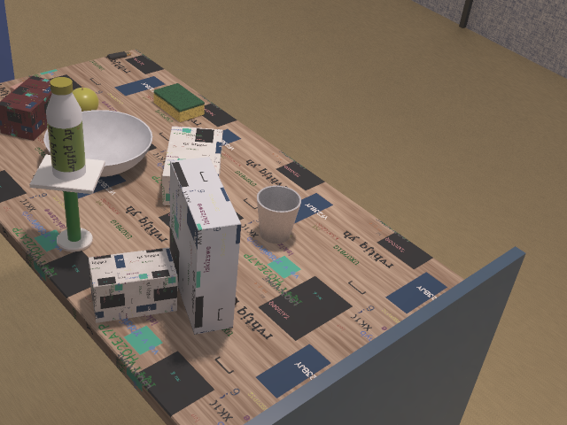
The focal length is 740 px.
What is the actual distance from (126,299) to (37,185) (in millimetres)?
218

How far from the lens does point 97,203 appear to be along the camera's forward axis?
4.304 feet

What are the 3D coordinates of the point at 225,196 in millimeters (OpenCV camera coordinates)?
(-80, -23, 1032)

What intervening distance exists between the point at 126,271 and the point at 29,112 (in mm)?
499

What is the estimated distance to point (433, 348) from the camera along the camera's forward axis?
3.552 ft

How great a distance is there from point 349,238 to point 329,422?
414 millimetres

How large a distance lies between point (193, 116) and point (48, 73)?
365 mm

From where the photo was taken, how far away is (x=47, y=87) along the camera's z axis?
148.6 centimetres

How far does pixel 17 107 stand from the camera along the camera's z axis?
4.640 ft

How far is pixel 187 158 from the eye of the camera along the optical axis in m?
1.335

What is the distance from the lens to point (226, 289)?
1.052 m

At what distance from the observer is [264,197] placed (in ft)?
4.171

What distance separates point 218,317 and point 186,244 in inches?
4.65

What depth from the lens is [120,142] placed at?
4.760ft

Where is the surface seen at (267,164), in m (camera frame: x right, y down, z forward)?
(-0.032, -0.095, 1.462)

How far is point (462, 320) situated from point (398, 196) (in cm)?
174.6

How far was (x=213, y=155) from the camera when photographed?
1.350 metres

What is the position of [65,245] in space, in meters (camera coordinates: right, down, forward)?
(-0.352, 0.054, 1.203)
